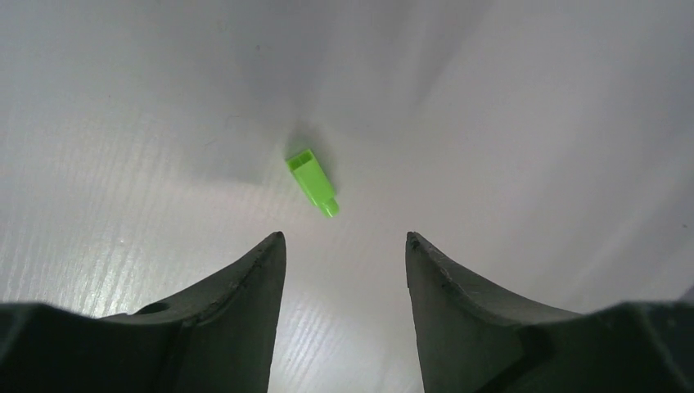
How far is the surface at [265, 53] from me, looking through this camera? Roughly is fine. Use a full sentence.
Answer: The camera is separated from the surface at [265, 53] by 14cm.
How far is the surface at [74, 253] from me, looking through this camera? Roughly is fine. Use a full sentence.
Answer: The camera is separated from the surface at [74, 253] by 15cm.
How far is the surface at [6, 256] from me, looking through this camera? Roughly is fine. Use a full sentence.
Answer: The camera is separated from the surface at [6, 256] by 14cm.
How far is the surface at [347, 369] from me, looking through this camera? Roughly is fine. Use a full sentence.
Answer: The camera is separated from the surface at [347, 369] by 27cm.
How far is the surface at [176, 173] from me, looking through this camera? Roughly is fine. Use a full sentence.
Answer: The camera is separated from the surface at [176, 173] by 15cm.
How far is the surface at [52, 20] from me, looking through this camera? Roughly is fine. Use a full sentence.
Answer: The camera is separated from the surface at [52, 20] by 11cm.
